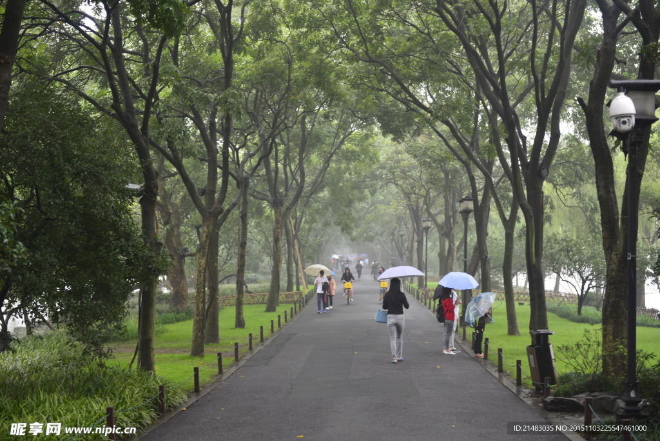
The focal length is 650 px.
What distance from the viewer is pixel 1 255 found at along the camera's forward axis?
22.5 feet

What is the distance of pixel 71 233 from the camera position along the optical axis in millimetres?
9203

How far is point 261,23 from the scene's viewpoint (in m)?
19.1

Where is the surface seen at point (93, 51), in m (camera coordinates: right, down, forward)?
(-5.74, -4.11, 15.76)

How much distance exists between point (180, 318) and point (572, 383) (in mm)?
19231

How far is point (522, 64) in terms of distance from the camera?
671 inches

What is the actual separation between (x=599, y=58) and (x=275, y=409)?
769 centimetres

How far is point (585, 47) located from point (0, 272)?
10577 mm

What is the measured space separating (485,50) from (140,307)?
10553 millimetres

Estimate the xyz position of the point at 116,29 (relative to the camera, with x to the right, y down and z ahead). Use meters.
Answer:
(-3.83, -3.44, 11.66)

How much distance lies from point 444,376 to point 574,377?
2.87 meters

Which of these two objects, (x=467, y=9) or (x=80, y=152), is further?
(x=467, y=9)

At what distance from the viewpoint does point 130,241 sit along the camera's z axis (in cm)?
993

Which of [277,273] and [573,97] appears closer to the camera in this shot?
[573,97]

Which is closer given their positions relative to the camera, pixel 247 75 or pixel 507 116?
pixel 507 116

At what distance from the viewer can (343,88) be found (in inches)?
965

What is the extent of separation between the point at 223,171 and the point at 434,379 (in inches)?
313

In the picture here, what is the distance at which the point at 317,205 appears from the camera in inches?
1893

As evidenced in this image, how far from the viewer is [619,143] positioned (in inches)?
396

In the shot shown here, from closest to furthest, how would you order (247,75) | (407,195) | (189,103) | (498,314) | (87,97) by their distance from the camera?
(87,97), (189,103), (247,75), (498,314), (407,195)

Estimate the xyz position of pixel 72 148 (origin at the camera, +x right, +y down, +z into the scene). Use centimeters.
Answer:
(-358, -100, 902)

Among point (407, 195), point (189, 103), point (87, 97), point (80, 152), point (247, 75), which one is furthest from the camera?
point (407, 195)

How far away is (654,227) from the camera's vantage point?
33.9 metres
